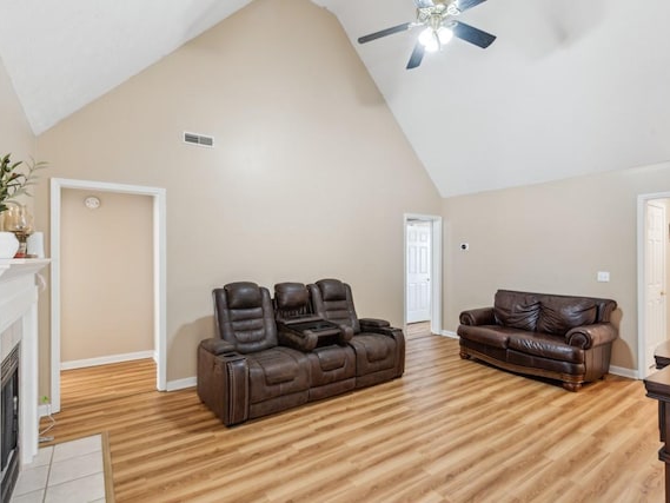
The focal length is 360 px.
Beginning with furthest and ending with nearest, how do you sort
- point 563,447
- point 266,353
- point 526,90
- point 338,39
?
point 338,39
point 526,90
point 266,353
point 563,447

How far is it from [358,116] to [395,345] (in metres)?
3.30

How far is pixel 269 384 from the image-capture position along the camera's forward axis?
10.5ft

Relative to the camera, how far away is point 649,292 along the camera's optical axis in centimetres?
434

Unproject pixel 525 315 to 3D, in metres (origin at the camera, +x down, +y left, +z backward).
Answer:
(0.85, -2.56, -4.87)

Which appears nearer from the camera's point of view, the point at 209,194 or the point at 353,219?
the point at 209,194

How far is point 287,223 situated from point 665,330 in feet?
17.1

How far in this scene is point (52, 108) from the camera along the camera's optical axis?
302cm

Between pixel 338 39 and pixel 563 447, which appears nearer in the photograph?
pixel 563 447

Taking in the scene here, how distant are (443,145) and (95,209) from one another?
16.3ft

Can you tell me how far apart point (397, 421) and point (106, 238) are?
167 inches

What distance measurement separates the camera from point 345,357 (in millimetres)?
3722

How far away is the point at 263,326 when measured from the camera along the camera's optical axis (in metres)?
3.91

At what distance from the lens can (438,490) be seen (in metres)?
2.25

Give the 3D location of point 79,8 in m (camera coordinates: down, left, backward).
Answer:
(-1.41, 1.48, -2.12)

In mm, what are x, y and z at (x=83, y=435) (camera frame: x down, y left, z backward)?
(1480, 2030, -2939)

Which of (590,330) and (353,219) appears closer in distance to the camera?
(590,330)

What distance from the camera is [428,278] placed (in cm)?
760

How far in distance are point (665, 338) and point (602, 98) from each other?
11.0 feet

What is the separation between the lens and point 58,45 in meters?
2.32

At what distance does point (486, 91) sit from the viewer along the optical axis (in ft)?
14.8

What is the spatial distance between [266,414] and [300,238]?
221 centimetres

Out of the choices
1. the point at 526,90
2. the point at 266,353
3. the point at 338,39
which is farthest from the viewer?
the point at 338,39
